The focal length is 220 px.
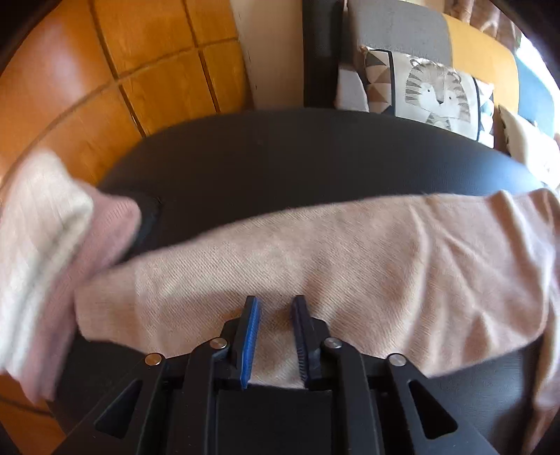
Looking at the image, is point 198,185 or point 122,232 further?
point 198,185

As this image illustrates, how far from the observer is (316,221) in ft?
0.531

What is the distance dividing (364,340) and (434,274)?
0.230 feet

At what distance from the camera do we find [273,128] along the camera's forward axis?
271 millimetres

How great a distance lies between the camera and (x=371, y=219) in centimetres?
15.4

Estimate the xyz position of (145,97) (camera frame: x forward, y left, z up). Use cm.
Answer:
(39.9, 35.3, 40.0)

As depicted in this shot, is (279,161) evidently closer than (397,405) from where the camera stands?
No

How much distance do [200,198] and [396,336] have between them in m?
0.208

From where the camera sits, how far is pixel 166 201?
0.218 m

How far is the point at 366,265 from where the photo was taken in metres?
0.133

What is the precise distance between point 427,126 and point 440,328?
1.001 ft

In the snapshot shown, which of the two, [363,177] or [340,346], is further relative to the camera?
[363,177]

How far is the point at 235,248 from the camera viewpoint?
0.513 ft

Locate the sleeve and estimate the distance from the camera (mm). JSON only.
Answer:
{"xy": [280, 266], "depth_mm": 142}

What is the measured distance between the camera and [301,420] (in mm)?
92

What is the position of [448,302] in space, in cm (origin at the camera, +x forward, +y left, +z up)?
(10.6, -11.6, -3.9)

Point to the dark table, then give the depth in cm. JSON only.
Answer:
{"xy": [280, 158], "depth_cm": 22.6}

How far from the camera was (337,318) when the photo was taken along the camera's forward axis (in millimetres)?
116

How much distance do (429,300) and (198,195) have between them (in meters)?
0.224
